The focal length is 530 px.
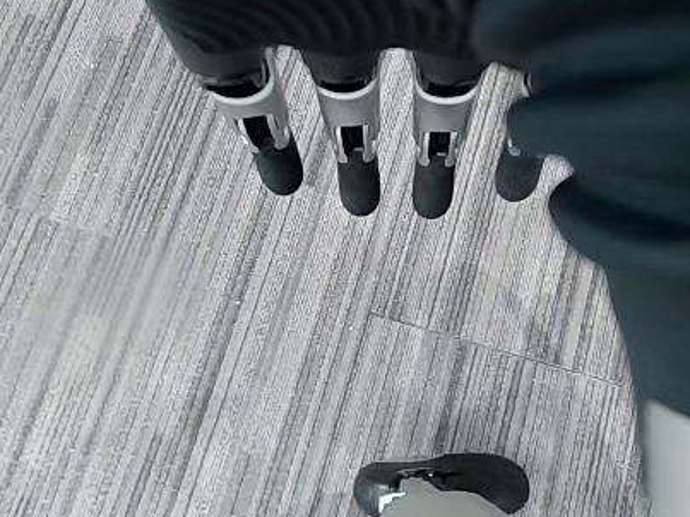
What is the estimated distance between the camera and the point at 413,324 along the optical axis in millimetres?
588

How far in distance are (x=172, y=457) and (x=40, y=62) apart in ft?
1.58

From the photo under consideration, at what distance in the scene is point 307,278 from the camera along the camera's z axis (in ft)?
1.99

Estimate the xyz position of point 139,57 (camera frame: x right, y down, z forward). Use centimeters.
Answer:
(-23.9, -23.7, 68.2)

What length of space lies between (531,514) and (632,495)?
0.11 metres

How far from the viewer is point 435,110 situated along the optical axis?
190mm

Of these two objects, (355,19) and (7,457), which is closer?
(355,19)

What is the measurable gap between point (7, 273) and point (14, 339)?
74mm

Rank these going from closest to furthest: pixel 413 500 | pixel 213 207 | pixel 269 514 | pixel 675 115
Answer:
pixel 675 115 < pixel 413 500 < pixel 269 514 < pixel 213 207

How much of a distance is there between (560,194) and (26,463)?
650 mm

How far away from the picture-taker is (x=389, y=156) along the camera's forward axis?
2.084 feet

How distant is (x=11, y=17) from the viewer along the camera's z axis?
706 millimetres

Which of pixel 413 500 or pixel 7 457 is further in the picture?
pixel 7 457

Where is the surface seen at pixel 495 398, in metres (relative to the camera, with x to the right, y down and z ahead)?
(0.164, 0.152, 0.565)

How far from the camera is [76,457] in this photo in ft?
1.89

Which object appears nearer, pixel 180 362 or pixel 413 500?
pixel 413 500

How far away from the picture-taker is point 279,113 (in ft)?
0.56

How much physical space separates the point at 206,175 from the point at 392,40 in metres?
0.58

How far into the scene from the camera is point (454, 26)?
79 millimetres

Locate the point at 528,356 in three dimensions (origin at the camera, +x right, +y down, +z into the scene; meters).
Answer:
(0.203, 0.109, 0.573)

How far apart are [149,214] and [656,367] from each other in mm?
621

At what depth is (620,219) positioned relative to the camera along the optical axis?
0.07 metres

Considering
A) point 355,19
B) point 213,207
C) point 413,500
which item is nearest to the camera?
point 355,19
